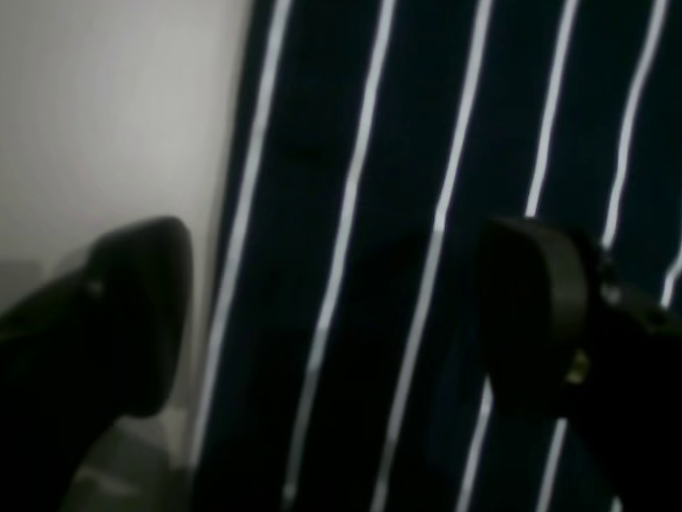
What distance is the spot at pixel (x=438, y=129) from the camera at?
A) 14 centimeters
B) 10 centimeters
C) 19 centimeters
A
Tell me how far into the scene the spot at pixel (x=672, y=93) sits, measured from the camera.
A) 16 centimeters
B) 32 centimeters
A
Find the depth of the spot at pixel (x=500, y=30).
A) 7 centimeters
B) 14 centimeters
B
Identify whichever of the spot at pixel (x=608, y=130) and the spot at pixel (x=229, y=214) lies farther from the camera.
A) the spot at pixel (x=608, y=130)
B) the spot at pixel (x=229, y=214)
A
What's the distance from my viewpoint to the spot at pixel (x=46, y=218)?
A) 6 centimeters
B) 11 centimeters
B
how far between the spot at pixel (x=438, y=129) and the spot at pixel (x=37, y=210)
A) 6 centimeters
B) 10 centimeters
B
What's the distance between the spot at pixel (x=46, y=218) and the spot at pixel (x=672, y=93)?
A) 11 centimeters
B) 19 centimeters
C) 34 centimeters
D) 60 centimeters
B
Estimate depth: the spot at pixel (x=37, y=210).
A) 6 centimeters
B) 20 centimeters
C) 11 centimeters
D) 3 centimeters
C
